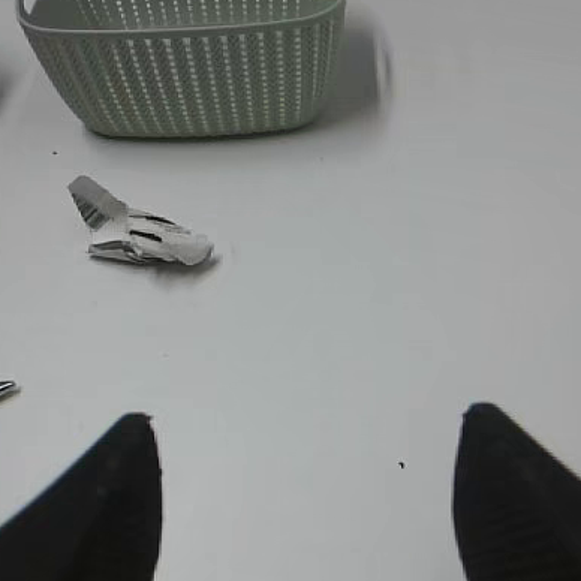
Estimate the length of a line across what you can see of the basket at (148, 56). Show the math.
True size: about 18.6 cm
Opposite edges: (38, 57), (336, 57)
Size in the image = 336 - 38 = 298 px
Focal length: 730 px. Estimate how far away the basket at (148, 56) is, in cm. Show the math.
Distance from the camera = focal length * true size / size in the image = 730 * 18.6 / 298 = 45.6 cm
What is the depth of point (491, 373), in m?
0.39
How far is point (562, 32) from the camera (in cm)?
56.4
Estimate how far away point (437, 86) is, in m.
0.54
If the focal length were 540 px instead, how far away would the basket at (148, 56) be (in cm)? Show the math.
Distance from the camera = focal length * true size / size in the image = 540 * 18.6 / 298 = 33.7 cm
